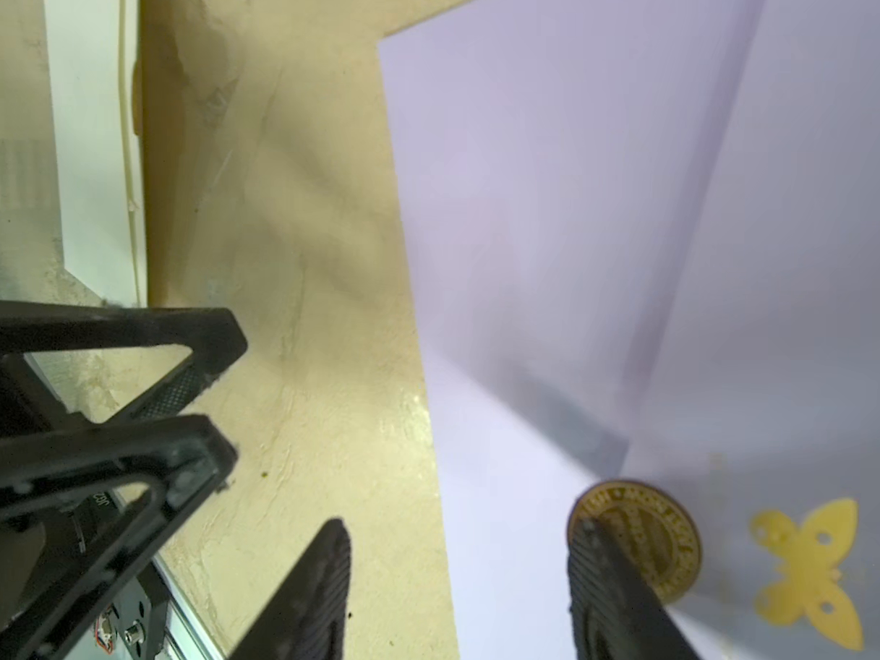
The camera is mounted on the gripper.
> Suppose the robot picks up the round gold seal at (643, 517), then the gold butterfly at (811, 548). Which way does its hand move between the picks, right or left?
right
> Suppose the gold butterfly at (811, 548) is to be moved into the round gold seal at (643, 517)'s column of the photo. Is the needed shift toward the right?
no
